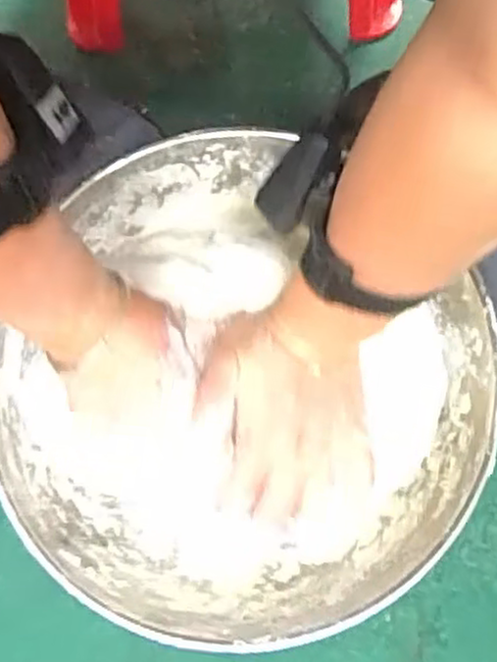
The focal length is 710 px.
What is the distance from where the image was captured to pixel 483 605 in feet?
1.550

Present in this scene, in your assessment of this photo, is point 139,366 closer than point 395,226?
No

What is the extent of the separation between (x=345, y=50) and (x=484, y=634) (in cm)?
44.1

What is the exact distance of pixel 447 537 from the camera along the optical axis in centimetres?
40.2

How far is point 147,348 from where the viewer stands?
397 millimetres

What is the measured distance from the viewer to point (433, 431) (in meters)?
0.472

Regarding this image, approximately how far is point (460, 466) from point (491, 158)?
24.9cm

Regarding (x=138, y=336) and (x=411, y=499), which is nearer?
(x=138, y=336)

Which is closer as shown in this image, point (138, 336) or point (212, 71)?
point (138, 336)

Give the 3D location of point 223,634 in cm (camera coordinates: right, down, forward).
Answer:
(-1.4, 15.9, 40.0)

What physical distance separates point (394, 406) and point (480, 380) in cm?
7.3

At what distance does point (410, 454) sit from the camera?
1.572 feet

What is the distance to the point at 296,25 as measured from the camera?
58.7cm

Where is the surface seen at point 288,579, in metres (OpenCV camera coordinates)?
(0.025, 0.154, 0.470)

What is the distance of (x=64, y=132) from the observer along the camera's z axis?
0.346 metres

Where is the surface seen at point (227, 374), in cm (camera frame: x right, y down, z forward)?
(-1.2, 2.3, 40.5)

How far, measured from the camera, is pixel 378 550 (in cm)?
44.9

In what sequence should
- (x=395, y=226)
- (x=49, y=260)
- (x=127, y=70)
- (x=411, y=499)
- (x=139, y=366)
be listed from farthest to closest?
(x=127, y=70) > (x=411, y=499) > (x=139, y=366) > (x=49, y=260) > (x=395, y=226)

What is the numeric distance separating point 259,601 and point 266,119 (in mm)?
356

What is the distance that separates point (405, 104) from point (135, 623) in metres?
0.304

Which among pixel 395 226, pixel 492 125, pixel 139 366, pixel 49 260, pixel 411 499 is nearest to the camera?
pixel 492 125

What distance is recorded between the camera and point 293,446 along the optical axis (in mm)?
409

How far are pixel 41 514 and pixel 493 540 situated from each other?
0.287 m
